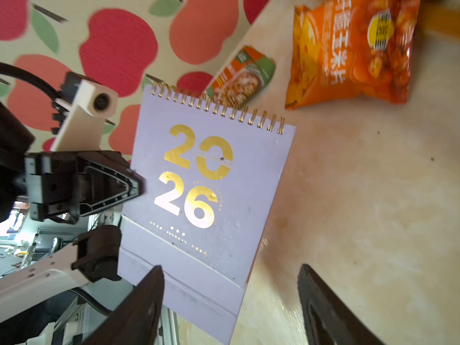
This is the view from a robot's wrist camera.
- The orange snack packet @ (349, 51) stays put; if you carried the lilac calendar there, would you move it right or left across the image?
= right
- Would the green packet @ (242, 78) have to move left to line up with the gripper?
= Yes
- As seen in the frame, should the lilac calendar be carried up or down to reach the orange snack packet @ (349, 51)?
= up
